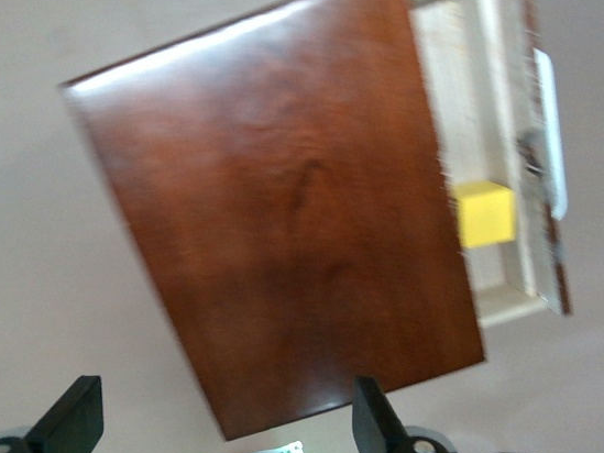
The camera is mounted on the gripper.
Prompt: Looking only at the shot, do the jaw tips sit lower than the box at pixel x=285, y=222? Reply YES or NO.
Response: YES.

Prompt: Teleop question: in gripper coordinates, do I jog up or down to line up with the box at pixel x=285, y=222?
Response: Move the gripper up.

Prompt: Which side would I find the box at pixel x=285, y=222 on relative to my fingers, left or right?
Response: Should be right.

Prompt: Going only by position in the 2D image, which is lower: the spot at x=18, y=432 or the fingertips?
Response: In the 2D image, the spot at x=18, y=432 appears lower than the fingertips.

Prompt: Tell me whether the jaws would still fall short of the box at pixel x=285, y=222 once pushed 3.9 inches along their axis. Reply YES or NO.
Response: YES

